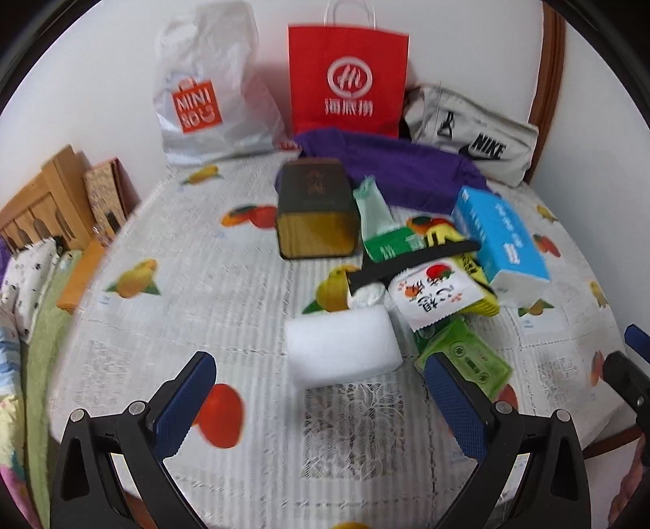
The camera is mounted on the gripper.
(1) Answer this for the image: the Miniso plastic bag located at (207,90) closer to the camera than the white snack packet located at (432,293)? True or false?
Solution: False.
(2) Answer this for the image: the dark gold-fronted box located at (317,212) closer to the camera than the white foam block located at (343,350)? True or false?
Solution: False.
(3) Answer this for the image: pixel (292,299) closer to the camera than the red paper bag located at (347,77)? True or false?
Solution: True.
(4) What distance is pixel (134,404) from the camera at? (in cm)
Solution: 6.2 cm.
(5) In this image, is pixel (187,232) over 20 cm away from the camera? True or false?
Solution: True.
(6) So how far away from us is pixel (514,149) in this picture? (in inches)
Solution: 14.9 in.
